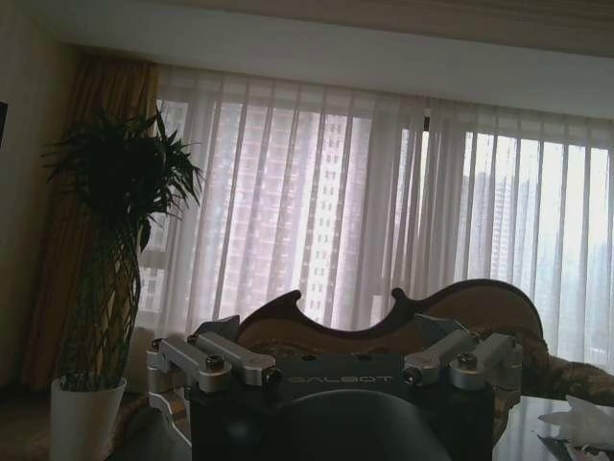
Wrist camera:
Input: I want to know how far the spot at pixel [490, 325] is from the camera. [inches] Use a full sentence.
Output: Looking through the camera, the spot at pixel [490, 325] is about 72 inches away.
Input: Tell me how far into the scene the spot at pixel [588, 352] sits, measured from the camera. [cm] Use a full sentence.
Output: The z-distance from the camera to the spot at pixel [588, 352] is 262 centimeters.
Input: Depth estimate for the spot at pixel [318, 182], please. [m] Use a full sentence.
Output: The range from the camera to the spot at pixel [318, 182] is 2.67 meters.
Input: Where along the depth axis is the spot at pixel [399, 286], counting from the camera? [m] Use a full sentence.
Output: The estimated depth of the spot at pixel [399, 286] from the camera is 2.64 meters.
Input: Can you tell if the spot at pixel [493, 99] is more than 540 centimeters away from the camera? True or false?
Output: false
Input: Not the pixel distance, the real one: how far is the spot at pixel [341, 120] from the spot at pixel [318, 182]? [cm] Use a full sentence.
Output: The 3D distance between the spot at pixel [341, 120] and the spot at pixel [318, 182] comes to 48 centimeters.
